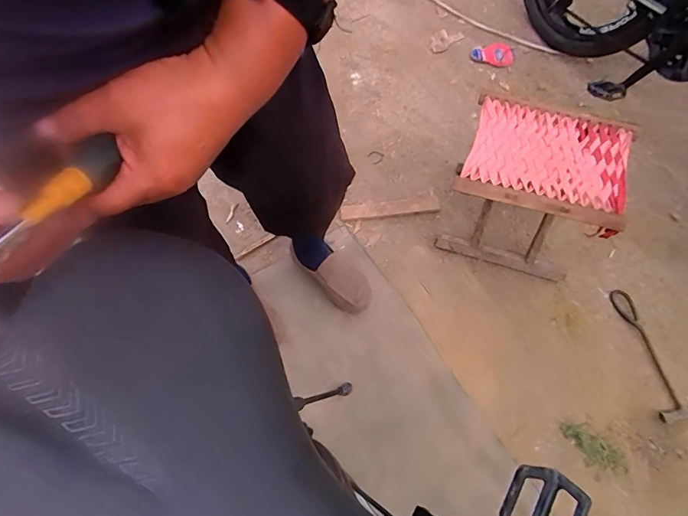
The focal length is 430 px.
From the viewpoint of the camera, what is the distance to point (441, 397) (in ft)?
3.04

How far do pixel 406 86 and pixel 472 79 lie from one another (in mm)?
193

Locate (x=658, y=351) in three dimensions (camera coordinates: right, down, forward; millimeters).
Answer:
(697, 207, 926)

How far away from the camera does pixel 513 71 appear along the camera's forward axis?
4.153 ft

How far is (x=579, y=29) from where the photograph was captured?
3.933 ft

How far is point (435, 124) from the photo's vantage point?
1.21 metres

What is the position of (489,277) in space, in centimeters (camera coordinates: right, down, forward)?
(35.1, 4.7, 102.5)

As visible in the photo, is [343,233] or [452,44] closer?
[343,233]

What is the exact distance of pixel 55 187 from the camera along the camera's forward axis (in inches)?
10.26

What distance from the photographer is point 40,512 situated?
0.16m

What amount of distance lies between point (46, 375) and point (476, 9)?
1.57 meters

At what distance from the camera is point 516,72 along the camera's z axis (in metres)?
1.26

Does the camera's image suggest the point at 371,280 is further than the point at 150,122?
Yes

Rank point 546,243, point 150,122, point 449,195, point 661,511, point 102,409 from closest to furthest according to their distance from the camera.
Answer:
point 102,409
point 150,122
point 661,511
point 546,243
point 449,195

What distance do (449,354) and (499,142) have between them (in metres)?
0.47

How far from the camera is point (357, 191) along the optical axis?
3.703 feet

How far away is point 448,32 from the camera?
1.33m

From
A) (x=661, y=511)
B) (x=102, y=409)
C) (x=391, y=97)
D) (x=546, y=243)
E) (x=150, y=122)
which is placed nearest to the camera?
(x=102, y=409)

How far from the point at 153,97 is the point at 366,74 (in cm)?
113.7

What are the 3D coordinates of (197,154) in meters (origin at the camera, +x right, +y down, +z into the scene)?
(-0.094, -0.067, 0.285)

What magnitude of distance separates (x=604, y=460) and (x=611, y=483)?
0.04 m

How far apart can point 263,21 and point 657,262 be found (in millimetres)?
1067

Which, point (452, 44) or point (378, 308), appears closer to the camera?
point (378, 308)
